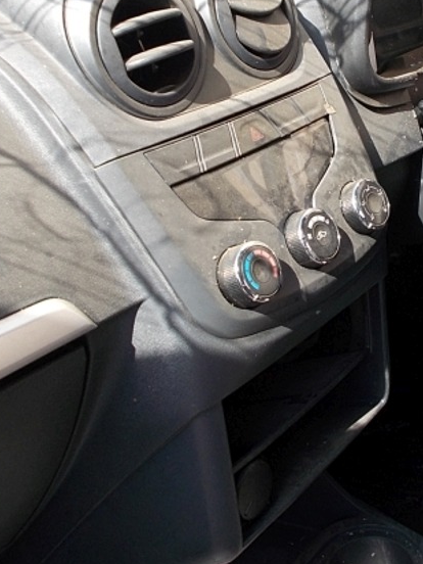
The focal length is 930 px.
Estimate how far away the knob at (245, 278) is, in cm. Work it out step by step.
Endpoints: (250, 241), (250, 308)
Actual size ≈ 3.9 cm
Apparent size = 308 - 241 = 67 px
Depth = focal length * actual size / apparent size = 930 * 3.9 / 67 = 54.1 cm
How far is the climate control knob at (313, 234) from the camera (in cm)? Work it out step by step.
Endpoints: (314, 208), (314, 268)
Actual size ≈ 3.8 cm
Apparent size = 268 - 208 = 60 px
Depth = focal length * actual size / apparent size = 930 * 3.8 / 60 = 58.9 cm
